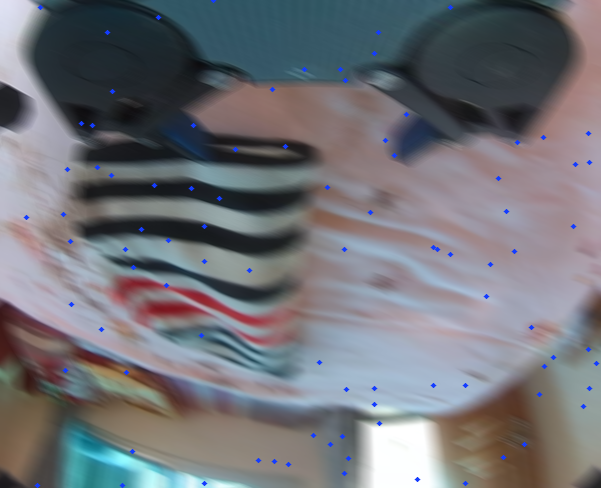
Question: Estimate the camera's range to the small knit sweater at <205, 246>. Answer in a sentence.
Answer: Measured from the camera, the small knit sweater at <205, 246> is 8.0 in away.

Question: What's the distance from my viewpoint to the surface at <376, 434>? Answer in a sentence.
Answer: The camera sees the surface at <376, 434> at a depth of 96.7 in.

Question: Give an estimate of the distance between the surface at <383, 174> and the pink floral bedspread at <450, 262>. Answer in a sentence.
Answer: A straight line from the surface at <383, 174> to the pink floral bedspread at <450, 262> would be 5.0 in long.

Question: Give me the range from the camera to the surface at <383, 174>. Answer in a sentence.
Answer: The photo places the surface at <383, 174> at a depth of 8.2 in.

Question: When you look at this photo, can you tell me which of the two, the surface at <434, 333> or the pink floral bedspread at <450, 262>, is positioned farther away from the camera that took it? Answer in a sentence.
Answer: Of the surface at <434, 333> and the pink floral bedspread at <450, 262>, the one with the larger depth is the surface at <434, 333>.

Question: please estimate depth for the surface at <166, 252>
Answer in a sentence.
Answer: From the lens, the surface at <166, 252> is about 8.3 in away.

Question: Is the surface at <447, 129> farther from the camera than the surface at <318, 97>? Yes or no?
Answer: No

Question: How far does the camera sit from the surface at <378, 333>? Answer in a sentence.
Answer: The distance from the camera to the surface at <378, 333> is 12.9 in.

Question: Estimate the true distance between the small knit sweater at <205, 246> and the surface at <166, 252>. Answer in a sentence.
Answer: The 3D distance between the small knit sweater at <205, 246> and the surface at <166, 252> comes to 1.6 in.

